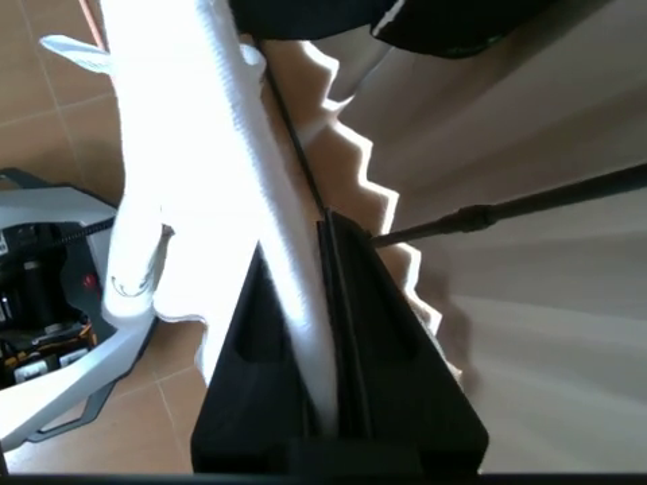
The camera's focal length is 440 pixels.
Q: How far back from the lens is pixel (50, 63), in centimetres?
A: Depth: 119.7 cm.
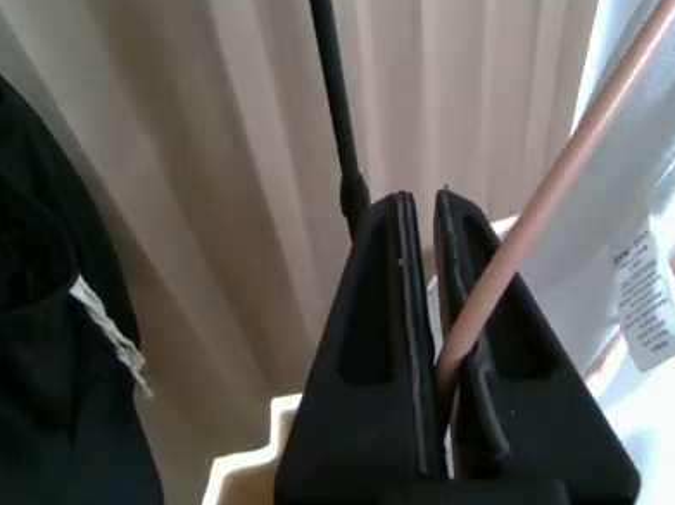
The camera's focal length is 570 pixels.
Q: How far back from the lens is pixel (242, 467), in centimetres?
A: Depth: 132.2 cm.
